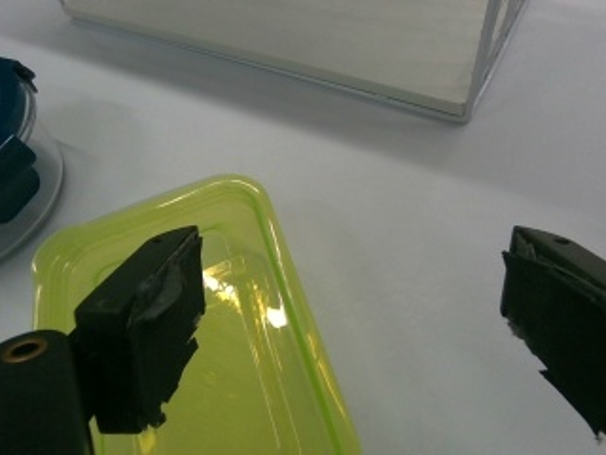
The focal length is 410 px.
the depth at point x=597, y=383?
2.6 inches
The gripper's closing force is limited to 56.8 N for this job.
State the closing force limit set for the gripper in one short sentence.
The gripper's closing force limit is 56.8 N.
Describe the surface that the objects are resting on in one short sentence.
The objects are resting on a smooth, plain white surface.
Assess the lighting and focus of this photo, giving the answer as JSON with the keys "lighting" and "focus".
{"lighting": "dim and soft overall, with bright reflections on the shiny plastic", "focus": "slightly soft"}
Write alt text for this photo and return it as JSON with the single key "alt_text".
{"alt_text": "Black gripper fingers above a white surface with a glossy yellow-green tray, a clear-edged box and a partly visible dark teal object."}
